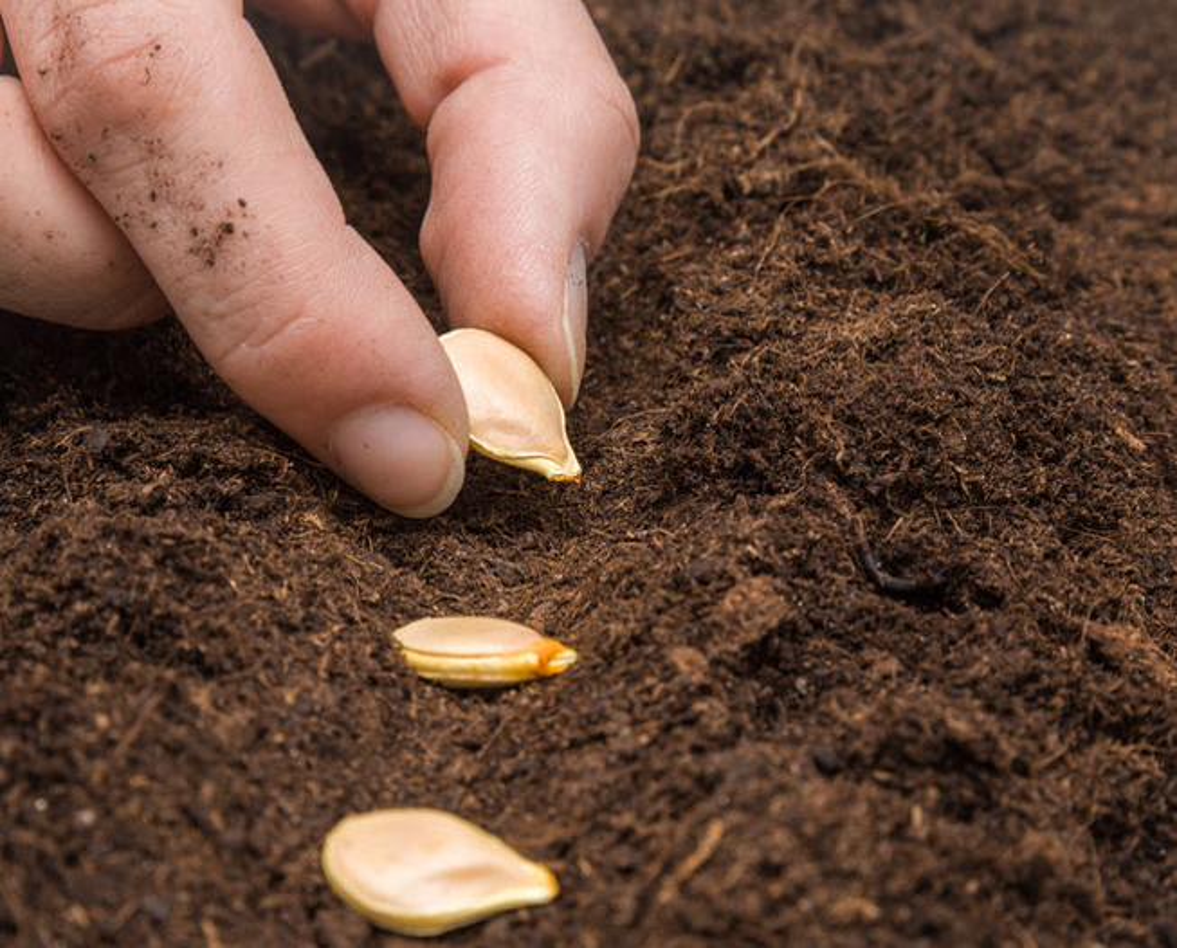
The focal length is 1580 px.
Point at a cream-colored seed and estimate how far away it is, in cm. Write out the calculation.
Location: (428, 871)
Edges: (323, 856), (557, 889)
Apparent span = √((557 − 323)² + (889 − 856)²) = 236 px
True span ≈ 1.9 cm
Distance from the camera = focal length × true span / apparent span = 1580 × 1.9 / 236 = 12.7 cm
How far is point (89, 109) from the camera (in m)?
0.15
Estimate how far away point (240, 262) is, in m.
0.15
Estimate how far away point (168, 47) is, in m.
0.15
